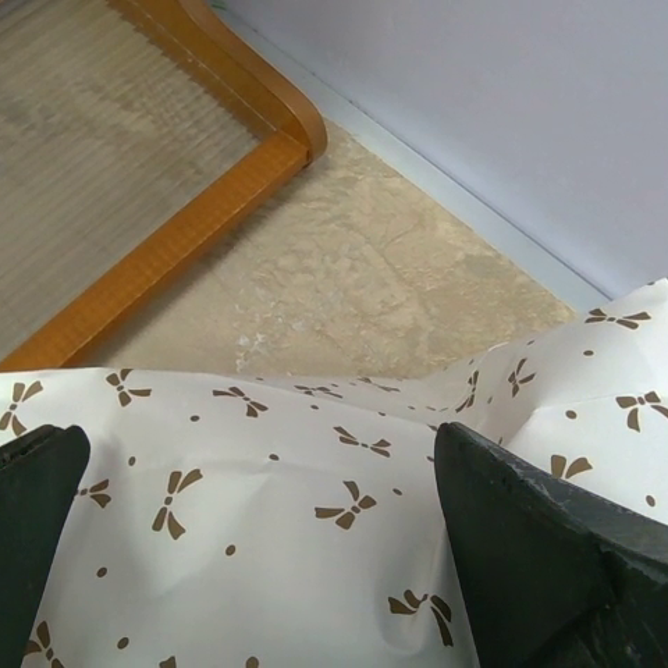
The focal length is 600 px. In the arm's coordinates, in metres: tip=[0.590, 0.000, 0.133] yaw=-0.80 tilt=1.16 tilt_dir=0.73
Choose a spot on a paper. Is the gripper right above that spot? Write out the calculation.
Paper: pixel (255, 553)
Where the gripper would land: (250, 443)
Offset right in the image ≈ 0.001 m
Offset up in the image ≈ -0.028 m
Image right, in the arm's axes = (cos(yaw), sin(yaw)) = (cos(-0.80), sin(-0.80)) = (0.697, -0.717)
Image up, in the arm's axes = (-sin(yaw), cos(yaw)) = (0.717, 0.697)
Move = offset right · image right + offset up · image up = 0.001 · (0.697, -0.717) + (-0.028) · (0.717, 0.697) = (-0.019, -0.020) m
Goal = tip + move = (0.590, 0.000) + (-0.019, -0.020) = (0.571, -0.020) m
Length of the move = √((-0.019)² + (-0.020)²) = 0.028 m
Lined up (within 0.02 m)? 0.028 ≥ 0.02, so no
